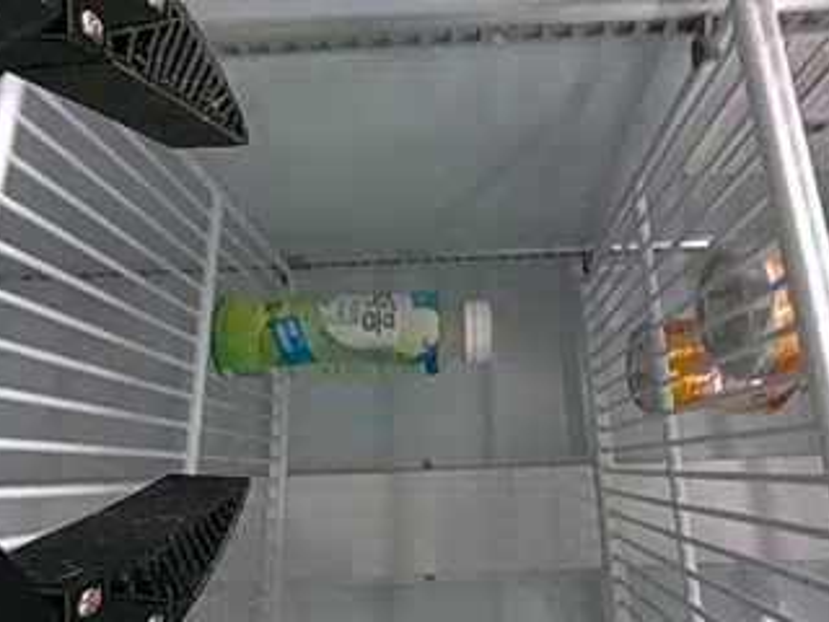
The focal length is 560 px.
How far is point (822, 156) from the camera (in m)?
0.38
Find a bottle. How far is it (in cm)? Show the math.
Pixel: (351, 333)
Opposite edges: (213, 334), (490, 334)
Apparent size = 490 - 213 = 277 px
True size ≈ 17.3 cm
Distance from the camera = focal length × true size / apparent size = 560 × 17.3 / 277 = 35.0 cm
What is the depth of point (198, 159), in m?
0.35
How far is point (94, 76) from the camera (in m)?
0.13
